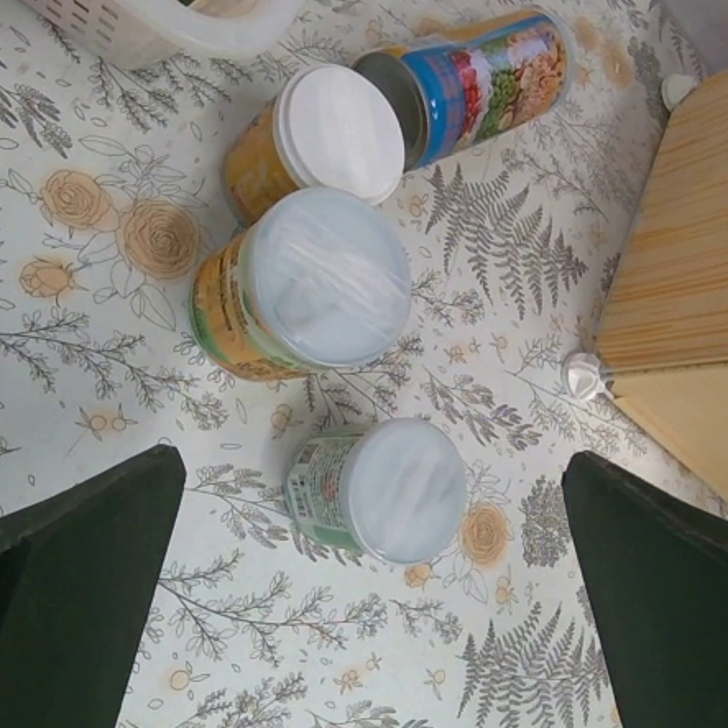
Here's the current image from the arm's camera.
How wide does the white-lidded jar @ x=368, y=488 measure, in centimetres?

5.7 centimetres

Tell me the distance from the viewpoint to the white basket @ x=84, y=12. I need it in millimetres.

It's 255 millimetres away.

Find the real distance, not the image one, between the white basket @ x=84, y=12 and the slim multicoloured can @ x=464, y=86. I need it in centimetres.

The distance is about 18.5 centimetres.

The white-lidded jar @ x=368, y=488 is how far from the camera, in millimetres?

The camera is 284 millimetres from the white-lidded jar @ x=368, y=488.

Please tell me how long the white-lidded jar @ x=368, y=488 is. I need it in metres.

That's around 0.091 metres.

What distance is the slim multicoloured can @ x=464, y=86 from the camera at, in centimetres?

34.0 centimetres, roughly.

